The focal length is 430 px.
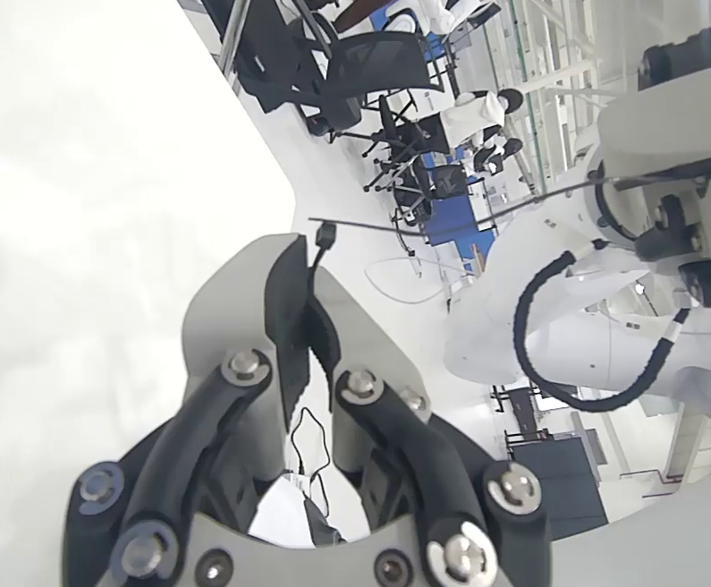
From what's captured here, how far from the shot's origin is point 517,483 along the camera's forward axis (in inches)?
2.97

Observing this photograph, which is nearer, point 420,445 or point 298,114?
point 420,445

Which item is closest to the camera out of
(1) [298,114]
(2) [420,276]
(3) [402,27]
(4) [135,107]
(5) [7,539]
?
(5) [7,539]

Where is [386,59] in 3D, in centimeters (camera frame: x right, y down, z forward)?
(9.1, -66.4, 118.8)

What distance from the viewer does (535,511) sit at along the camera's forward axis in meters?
0.071

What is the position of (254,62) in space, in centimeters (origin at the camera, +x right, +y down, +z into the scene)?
(-25.5, -59.2, 103.3)

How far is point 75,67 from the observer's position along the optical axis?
0.983 feet

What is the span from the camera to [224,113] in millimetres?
509

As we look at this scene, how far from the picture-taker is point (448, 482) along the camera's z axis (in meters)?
0.071

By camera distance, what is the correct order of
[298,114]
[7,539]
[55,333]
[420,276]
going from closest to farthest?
[7,539] < [55,333] < [298,114] < [420,276]

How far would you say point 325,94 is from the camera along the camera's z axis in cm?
114.4

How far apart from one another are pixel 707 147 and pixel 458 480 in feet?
0.297

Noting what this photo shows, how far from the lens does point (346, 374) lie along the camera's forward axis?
3.63 inches

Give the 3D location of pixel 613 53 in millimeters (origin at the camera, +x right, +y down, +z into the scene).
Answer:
(3265, -3034, 5449)

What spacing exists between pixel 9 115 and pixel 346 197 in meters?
3.406

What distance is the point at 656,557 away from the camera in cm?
37.0

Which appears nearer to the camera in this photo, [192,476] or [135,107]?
[192,476]

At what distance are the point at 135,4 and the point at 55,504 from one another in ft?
1.460

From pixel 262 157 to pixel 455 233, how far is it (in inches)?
174.60

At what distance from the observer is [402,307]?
4.256m

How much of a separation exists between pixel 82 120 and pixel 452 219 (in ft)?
15.480

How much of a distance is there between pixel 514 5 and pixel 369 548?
6868 millimetres
